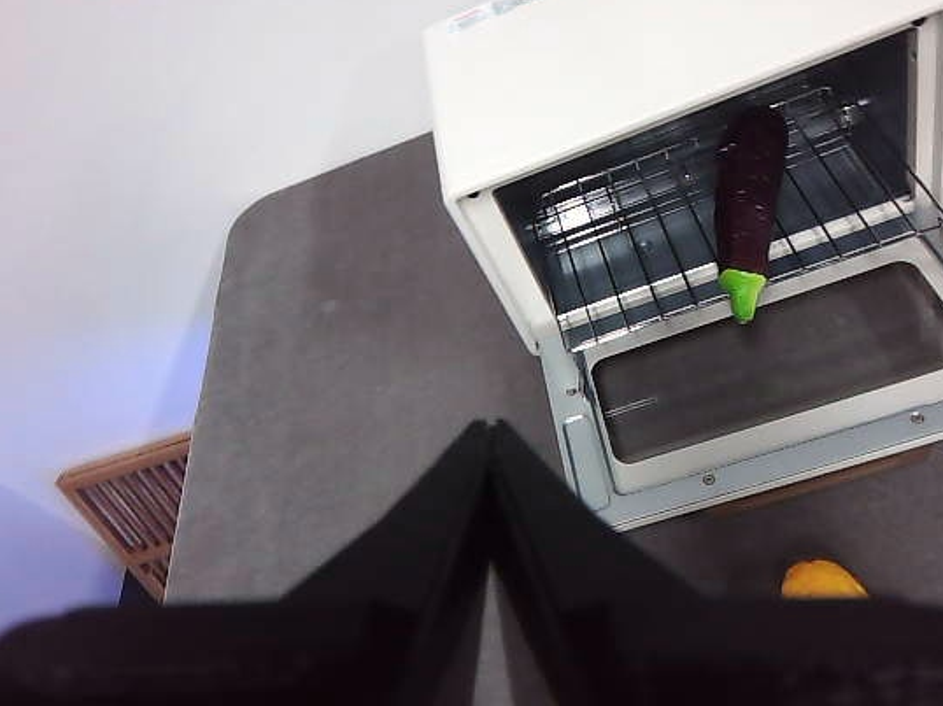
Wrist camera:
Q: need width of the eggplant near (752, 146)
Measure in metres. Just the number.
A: 0.036
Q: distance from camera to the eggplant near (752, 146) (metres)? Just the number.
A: 0.527
